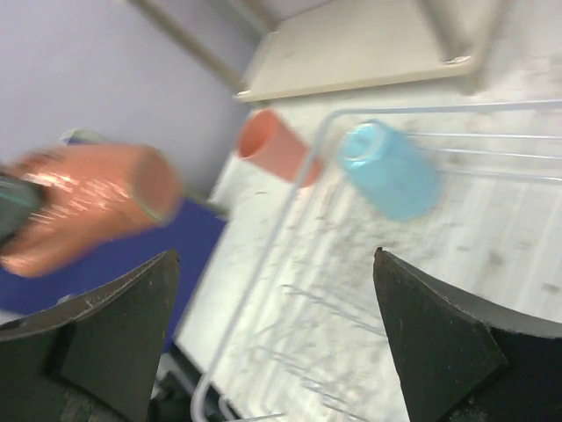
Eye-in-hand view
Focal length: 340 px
Q: The dish rack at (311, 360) left of the gripper?
A: no
Q: how far the light blue cup at (387, 167) from gripper fingers
A: 22.9 centimeters
Q: How much reach is still needed along the approach axis to get level with the dish rack?
A: 6.0 centimeters
Q: Say whether the pink cup at (268, 144) is less than 60 centimeters from the pincer tips.
A: yes
